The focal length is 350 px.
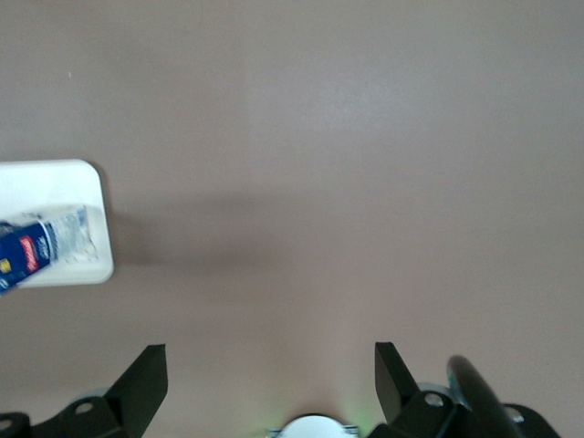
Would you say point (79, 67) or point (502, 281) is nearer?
point (79, 67)

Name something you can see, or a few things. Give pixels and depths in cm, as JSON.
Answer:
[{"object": "carton", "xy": [40, 247], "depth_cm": 49.5}]

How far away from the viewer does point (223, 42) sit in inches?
22.48

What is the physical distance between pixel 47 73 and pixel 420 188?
65.9cm

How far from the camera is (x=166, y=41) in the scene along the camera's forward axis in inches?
22.42

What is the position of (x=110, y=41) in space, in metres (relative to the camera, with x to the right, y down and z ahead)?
(-0.298, -0.291, 0.568)

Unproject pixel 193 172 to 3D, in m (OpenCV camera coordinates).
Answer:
(-0.175, -0.085, 0.616)

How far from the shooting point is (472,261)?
2.158 feet

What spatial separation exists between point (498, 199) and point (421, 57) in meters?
0.287

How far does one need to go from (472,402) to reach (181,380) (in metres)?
0.706

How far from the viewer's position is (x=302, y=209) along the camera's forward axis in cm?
63.2

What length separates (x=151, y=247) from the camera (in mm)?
644

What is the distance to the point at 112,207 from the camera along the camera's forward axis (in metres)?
0.627

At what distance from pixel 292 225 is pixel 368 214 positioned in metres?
0.138

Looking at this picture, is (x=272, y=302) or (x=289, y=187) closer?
(x=289, y=187)

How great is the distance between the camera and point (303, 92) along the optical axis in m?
0.590

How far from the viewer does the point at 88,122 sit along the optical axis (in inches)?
23.42
